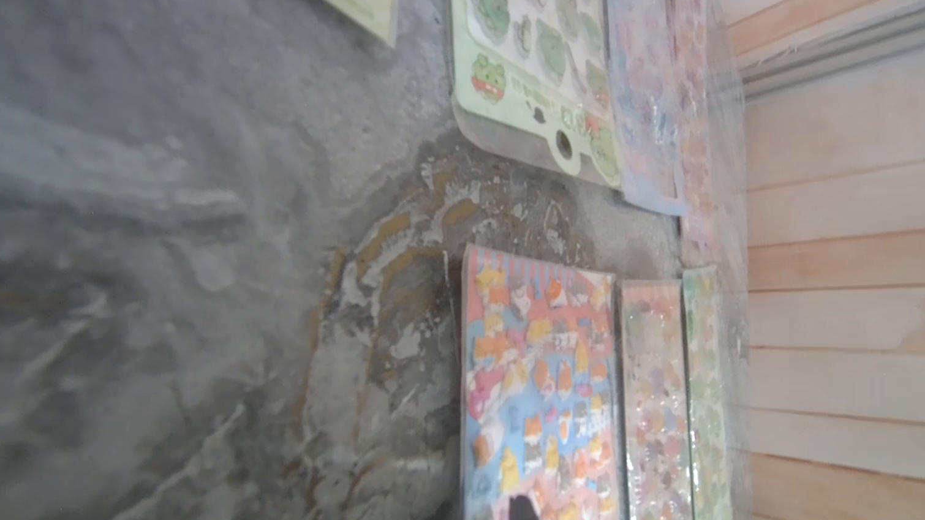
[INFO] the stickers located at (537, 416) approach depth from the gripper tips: 33 millimeters.
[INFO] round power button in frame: False.
